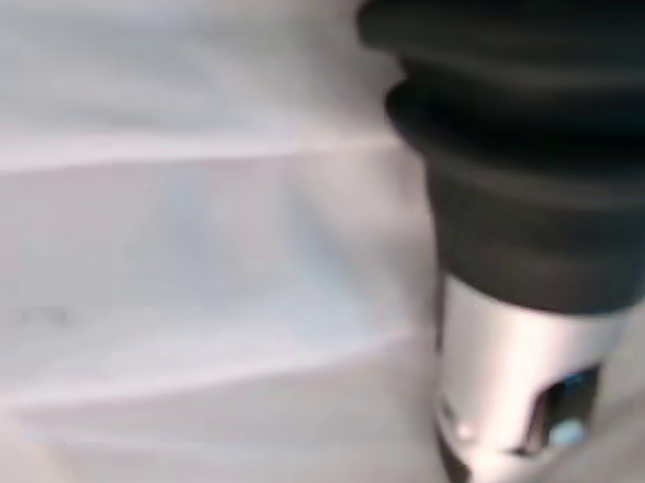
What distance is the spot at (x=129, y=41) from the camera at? The depth is 0.11 metres.
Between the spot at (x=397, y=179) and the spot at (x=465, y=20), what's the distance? About 0.03 metres.
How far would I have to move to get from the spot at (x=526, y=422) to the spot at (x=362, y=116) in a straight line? Somewhere around 0.06 metres.
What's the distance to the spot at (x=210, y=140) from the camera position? That's 0.08 metres.
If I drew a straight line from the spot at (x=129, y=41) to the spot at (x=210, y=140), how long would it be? roughly 0.05 metres
